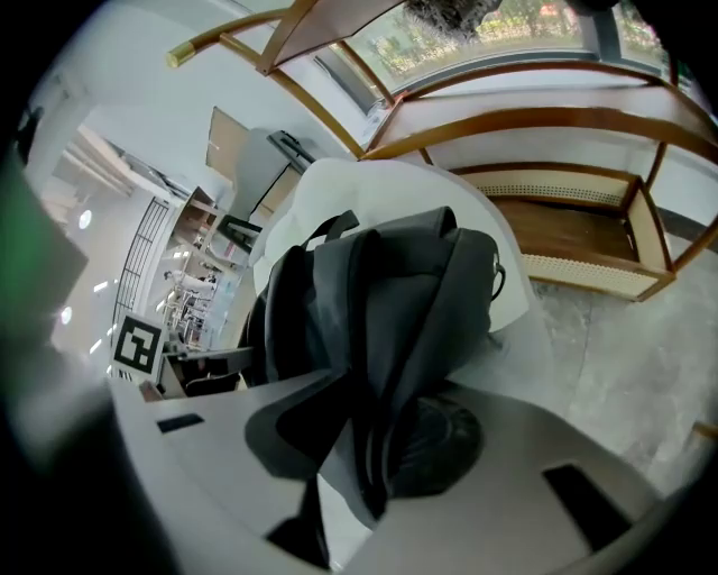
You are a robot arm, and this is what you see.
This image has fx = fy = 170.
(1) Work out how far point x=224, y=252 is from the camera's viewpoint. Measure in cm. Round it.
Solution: 156 cm
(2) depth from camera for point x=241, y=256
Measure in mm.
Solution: 1720 mm
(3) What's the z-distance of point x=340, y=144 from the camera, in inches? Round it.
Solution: 20 in
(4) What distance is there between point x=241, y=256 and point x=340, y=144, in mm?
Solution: 1820 mm
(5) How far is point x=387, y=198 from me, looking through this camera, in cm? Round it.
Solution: 20 cm
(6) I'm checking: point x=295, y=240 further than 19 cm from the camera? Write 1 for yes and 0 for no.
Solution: 1
